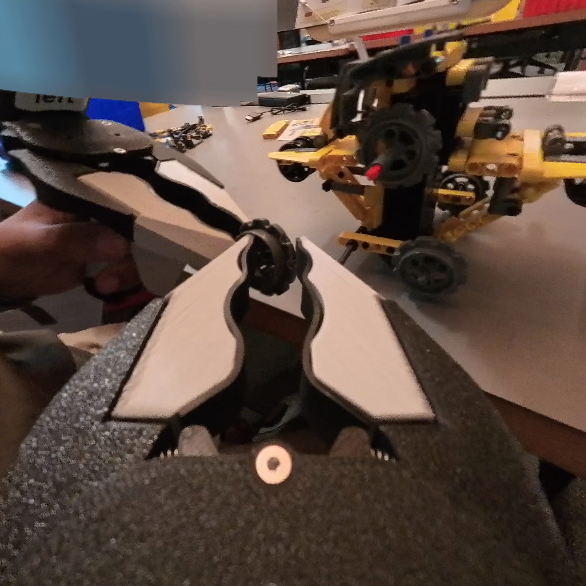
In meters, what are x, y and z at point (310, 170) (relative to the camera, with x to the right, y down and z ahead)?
(0.013, -0.095, 0.229)

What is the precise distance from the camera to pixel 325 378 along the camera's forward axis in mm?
73

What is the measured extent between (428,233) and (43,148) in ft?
0.75

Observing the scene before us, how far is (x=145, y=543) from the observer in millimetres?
46

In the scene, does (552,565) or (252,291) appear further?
(252,291)

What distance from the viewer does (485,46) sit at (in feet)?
4.62

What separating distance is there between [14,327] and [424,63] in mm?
521

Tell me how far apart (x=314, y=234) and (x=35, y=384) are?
22.8cm

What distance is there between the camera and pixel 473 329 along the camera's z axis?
17.2 cm

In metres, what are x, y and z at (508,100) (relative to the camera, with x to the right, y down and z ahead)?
(0.350, -0.315, 0.491)

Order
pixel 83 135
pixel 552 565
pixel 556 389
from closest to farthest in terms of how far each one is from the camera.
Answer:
pixel 552 565, pixel 556 389, pixel 83 135

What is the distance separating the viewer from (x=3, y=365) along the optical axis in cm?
19.7

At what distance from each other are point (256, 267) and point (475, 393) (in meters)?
0.10

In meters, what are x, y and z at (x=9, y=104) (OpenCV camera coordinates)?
(-0.152, -0.102, 0.151)

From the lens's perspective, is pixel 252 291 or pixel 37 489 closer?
pixel 37 489

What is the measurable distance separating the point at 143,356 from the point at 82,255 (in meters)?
0.14

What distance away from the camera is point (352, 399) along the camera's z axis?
70 millimetres

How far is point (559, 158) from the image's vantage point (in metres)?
0.15

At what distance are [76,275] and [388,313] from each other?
19.8 cm

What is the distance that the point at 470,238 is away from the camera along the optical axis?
0.23m

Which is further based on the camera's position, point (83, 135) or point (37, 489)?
point (83, 135)

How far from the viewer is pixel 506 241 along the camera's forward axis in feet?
0.73

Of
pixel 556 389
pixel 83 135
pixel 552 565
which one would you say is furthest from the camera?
pixel 83 135
